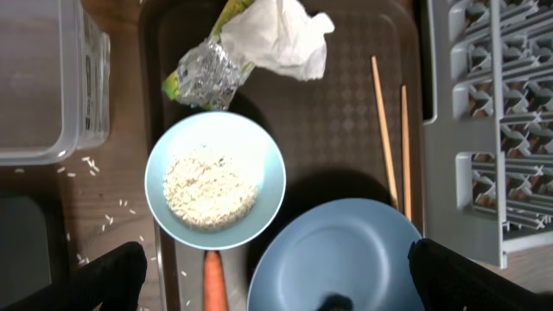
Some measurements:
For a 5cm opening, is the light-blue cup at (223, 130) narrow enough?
No
